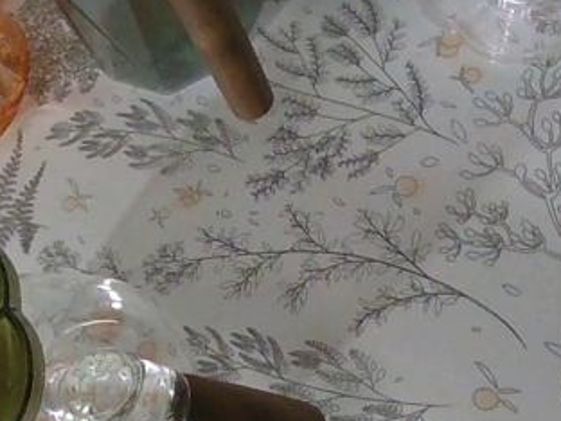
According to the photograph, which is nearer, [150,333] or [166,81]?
[150,333]

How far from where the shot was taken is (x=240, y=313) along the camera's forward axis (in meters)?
0.294

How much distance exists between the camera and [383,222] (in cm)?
29.2

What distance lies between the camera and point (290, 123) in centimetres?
32.1

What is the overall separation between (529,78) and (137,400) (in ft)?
0.682

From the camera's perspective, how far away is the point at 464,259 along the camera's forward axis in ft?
0.909

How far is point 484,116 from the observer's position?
0.297 m

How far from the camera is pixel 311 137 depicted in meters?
0.315

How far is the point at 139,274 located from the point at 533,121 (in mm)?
177

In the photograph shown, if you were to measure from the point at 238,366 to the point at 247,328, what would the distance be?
1.6 centimetres

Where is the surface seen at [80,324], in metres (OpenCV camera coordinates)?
(-0.092, 0.052, 0.314)

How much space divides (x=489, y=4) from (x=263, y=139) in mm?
111

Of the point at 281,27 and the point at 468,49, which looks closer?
the point at 468,49

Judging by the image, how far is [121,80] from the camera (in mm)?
349

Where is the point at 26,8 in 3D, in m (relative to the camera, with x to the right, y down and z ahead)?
(-0.145, -0.115, 0.397)

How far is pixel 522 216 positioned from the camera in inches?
10.93

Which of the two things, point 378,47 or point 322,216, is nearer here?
point 322,216

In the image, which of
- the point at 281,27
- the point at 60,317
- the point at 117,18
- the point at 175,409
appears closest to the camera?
the point at 175,409

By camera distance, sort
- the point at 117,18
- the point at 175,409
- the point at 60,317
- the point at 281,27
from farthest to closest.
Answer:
the point at 281,27 > the point at 60,317 > the point at 117,18 > the point at 175,409

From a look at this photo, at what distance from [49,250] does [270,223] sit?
112 millimetres

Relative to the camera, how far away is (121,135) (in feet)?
1.131

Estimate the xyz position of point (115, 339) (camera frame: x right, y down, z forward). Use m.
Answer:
(-0.074, 0.058, 0.306)

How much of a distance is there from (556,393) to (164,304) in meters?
0.160
